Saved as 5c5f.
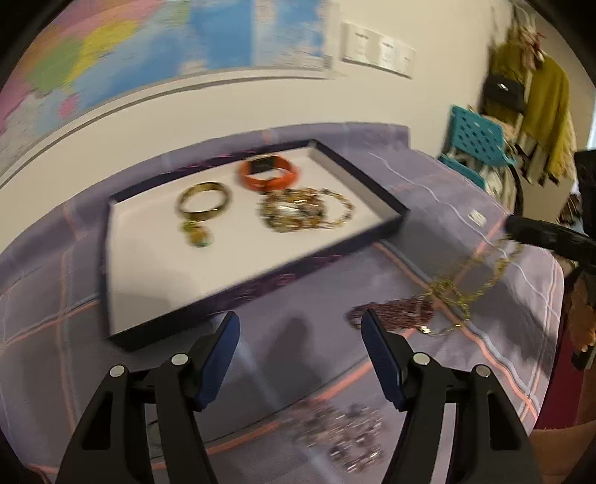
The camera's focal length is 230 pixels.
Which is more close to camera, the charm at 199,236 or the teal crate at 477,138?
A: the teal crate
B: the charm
B

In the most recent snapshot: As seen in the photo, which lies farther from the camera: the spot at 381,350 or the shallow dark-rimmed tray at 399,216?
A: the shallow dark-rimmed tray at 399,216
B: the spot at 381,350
A

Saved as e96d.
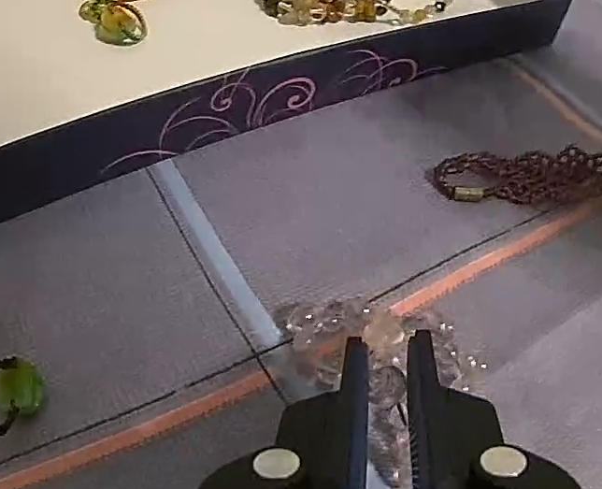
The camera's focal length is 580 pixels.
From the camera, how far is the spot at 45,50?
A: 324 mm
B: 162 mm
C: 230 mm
C

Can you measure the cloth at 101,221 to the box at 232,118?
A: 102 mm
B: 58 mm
B

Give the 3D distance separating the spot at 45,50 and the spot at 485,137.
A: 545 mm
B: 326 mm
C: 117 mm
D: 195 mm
D

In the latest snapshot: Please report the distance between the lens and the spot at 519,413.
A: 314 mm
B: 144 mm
B

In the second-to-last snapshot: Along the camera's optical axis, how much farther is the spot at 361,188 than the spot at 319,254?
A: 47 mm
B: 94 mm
B

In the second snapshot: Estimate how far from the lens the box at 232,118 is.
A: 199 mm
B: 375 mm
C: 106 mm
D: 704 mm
A

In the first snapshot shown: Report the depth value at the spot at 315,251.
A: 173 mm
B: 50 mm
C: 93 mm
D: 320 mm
A

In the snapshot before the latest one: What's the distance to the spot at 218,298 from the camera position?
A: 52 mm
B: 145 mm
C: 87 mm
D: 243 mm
B

